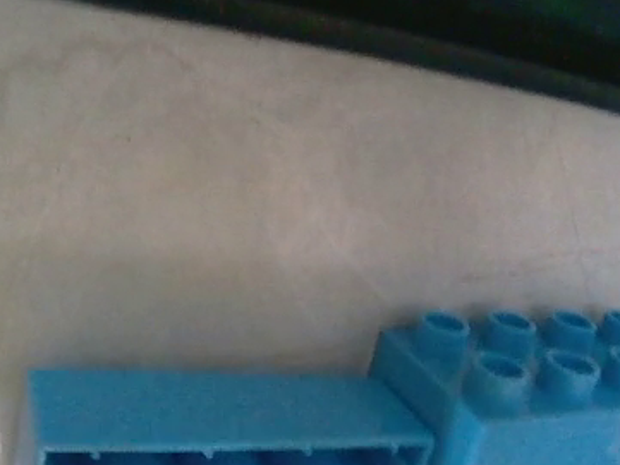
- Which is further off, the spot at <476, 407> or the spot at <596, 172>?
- the spot at <596, 172>
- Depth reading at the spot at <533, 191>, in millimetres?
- 132 mm
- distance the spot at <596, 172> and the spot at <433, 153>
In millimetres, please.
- 39 mm
